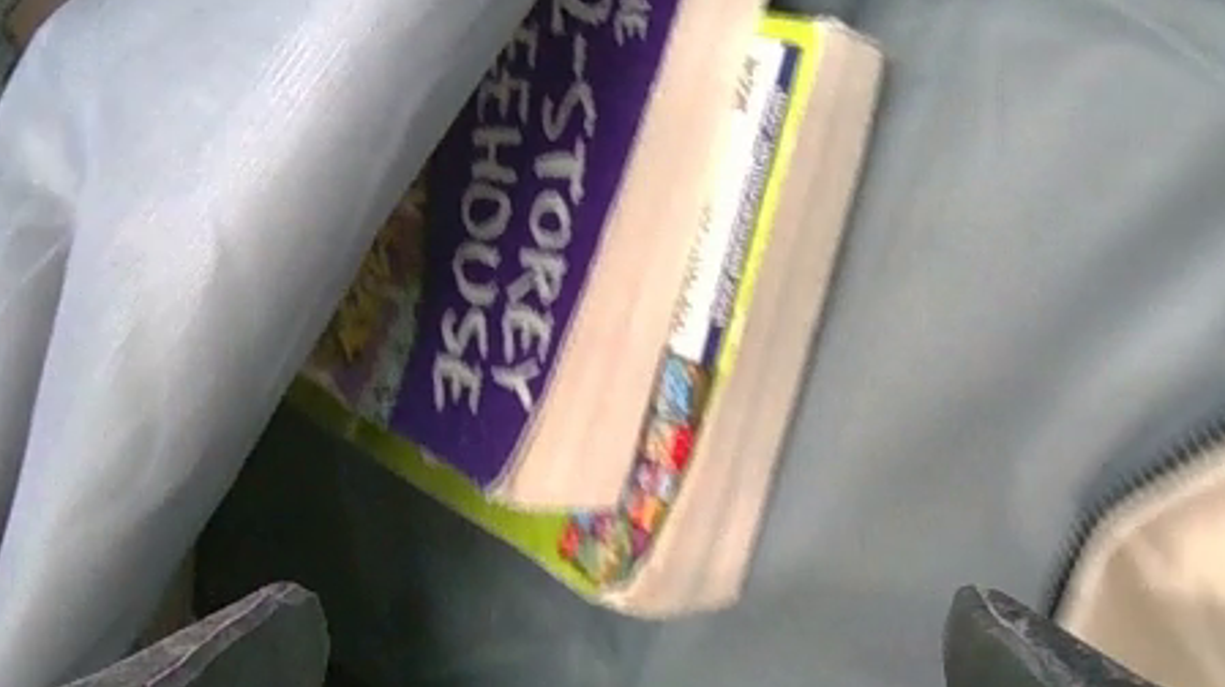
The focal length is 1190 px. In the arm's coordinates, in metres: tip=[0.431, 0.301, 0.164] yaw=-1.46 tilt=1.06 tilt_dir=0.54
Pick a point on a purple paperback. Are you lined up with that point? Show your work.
Purple paperback: at (443, 342)
Where the gripper would land if lowered straight down: (979, 579)
Error right in the image: about -0.099 m
Error up in the image: about 0.052 m
Image right, in the arm's axes = (cos(yaw), sin(yaw)) = (cos(-1.46), sin(-1.46)) = (0.111, -0.994)
Image up, in the arm's axes = (-sin(yaw), cos(yaw)) = (0.994, 0.111)
Move = error right * image right + error up * image up = -0.099 * (0.111, -0.994) + 0.052 * (0.994, 0.111) = (0.041, 0.104) m
Goal = tip + move = (0.431, 0.301) + (0.041, 0.104) = (0.472, 0.405) m
Length of the move = sqrt(0.041^2 + 0.104^2) = 0.112 m
Lined up (within 0.02 m)? 0.112 >= 0.02, so no
